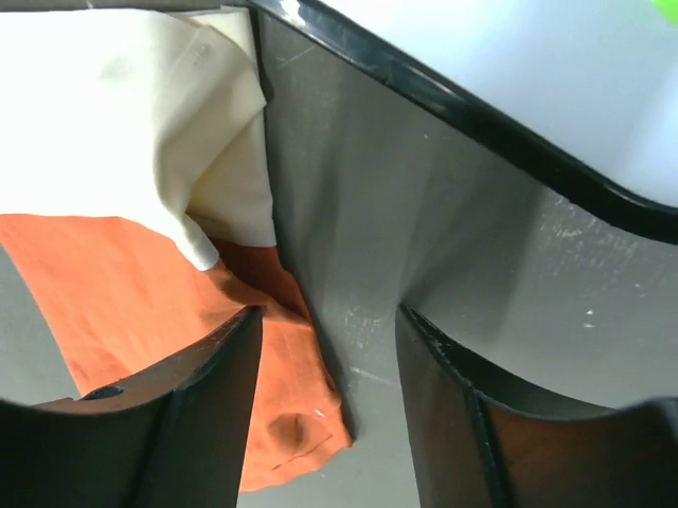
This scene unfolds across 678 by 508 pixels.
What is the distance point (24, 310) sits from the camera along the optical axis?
0.243 m

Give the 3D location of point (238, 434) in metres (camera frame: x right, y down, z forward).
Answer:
(-0.027, 0.048, 0.111)

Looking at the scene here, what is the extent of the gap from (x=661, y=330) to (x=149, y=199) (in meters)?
0.159

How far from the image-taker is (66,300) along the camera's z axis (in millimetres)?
205

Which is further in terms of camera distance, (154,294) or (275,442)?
(275,442)

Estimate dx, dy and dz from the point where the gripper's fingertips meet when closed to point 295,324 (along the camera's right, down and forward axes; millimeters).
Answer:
(-13, 6, 12)

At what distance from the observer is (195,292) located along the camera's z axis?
155mm

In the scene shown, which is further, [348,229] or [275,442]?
[275,442]

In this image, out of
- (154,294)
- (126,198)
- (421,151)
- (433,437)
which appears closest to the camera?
(433,437)

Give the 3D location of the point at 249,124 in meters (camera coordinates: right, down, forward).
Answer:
(-0.028, -0.042, 0.131)

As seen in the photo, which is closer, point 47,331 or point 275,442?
point 275,442

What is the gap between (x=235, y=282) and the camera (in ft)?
0.493

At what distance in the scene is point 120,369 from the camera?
22.6cm

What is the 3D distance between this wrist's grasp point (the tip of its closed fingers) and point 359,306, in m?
0.014

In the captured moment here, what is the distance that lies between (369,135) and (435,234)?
37 millimetres

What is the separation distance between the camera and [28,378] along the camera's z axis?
0.959 feet

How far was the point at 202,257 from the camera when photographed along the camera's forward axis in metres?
0.137

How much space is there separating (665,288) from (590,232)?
0.089ft

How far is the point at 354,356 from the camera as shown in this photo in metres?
0.171

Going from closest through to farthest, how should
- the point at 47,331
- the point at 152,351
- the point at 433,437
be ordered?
the point at 433,437
the point at 152,351
the point at 47,331

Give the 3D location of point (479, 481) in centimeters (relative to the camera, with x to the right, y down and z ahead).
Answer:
(2.2, 3.6, 6.6)

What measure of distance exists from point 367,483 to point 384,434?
0.150 feet

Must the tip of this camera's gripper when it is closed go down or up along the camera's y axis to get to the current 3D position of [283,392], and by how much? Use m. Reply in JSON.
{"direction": "down", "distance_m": 0.039}

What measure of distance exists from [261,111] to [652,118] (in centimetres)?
10.3

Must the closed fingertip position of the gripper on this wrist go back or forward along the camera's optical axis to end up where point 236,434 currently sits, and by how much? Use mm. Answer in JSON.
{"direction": "back", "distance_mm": 40}

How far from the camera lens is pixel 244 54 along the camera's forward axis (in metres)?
0.118

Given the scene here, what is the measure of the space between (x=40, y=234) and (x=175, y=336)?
0.073 m
